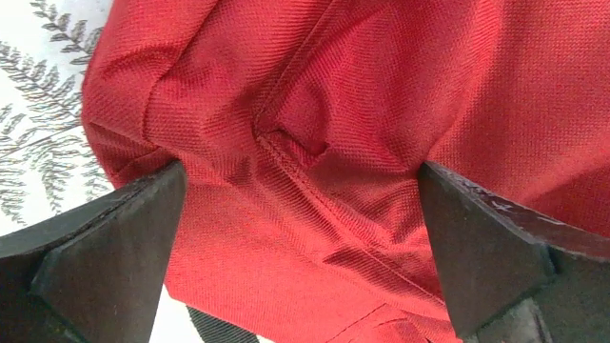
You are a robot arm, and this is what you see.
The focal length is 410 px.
Compared with the fingertips, the red fabric at (473,29) sits off to the side by 5 cm to the right.
The axial distance from the jaws to the red fabric at (473,29) is 2 cm.
